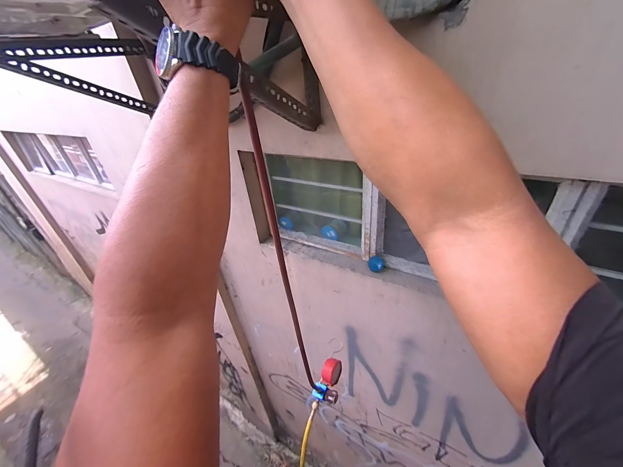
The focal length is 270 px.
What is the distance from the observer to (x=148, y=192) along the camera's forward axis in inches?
8.10

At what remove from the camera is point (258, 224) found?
104.4 cm

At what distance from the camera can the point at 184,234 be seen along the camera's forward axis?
0.214 metres

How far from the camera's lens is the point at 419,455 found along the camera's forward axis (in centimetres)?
131.0

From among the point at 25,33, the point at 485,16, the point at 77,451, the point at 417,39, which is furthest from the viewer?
the point at 25,33

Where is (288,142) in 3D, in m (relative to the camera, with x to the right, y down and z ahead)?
(-0.069, -0.272, 0.797)

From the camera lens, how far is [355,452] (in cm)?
173.8

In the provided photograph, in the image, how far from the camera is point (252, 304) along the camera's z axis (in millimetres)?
1440

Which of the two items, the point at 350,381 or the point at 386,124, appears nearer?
the point at 386,124

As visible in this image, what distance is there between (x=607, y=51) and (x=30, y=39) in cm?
109.9

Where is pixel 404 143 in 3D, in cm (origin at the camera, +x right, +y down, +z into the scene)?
(7.2, -7.0, 20.8)

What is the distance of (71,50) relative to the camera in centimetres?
67.3

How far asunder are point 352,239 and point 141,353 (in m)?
0.920

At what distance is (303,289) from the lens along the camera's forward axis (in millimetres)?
1124

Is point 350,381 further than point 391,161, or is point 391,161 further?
point 350,381

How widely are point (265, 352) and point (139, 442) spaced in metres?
1.636

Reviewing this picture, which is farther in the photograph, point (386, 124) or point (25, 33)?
point (25, 33)

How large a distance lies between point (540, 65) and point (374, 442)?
1.803 meters

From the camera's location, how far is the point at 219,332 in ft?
5.737

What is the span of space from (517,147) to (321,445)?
234.9cm

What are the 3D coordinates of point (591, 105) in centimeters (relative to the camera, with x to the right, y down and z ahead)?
(44.6, -20.4, 42.7)

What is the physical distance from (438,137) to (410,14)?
396mm

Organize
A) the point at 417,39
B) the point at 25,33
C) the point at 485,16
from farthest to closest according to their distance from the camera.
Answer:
the point at 25,33 → the point at 417,39 → the point at 485,16
